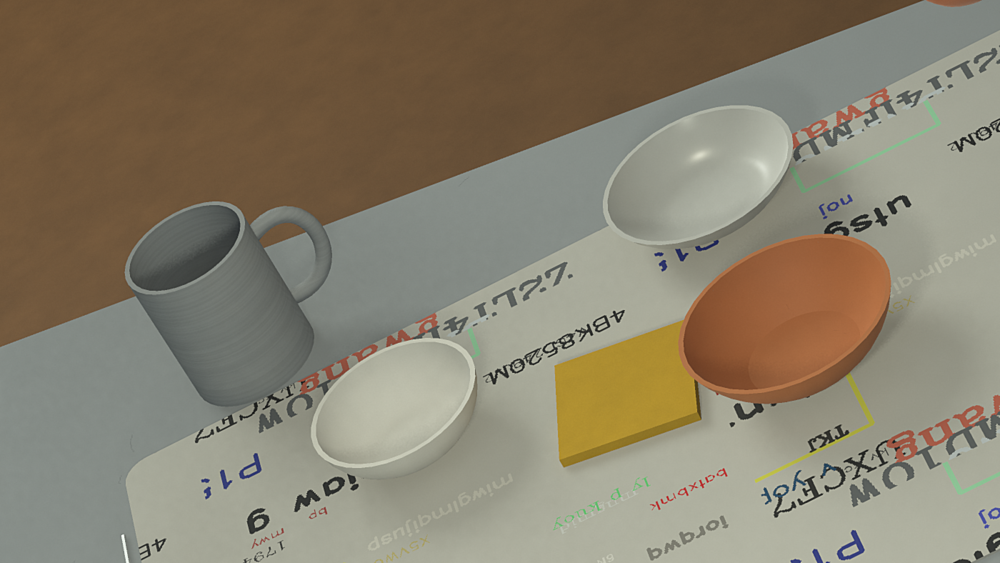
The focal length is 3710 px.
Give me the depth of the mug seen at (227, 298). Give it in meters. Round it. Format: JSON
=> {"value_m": 2.1}
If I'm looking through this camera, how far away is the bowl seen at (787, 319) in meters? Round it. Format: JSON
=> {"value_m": 2.0}
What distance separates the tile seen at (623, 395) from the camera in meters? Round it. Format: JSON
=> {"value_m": 2.0}
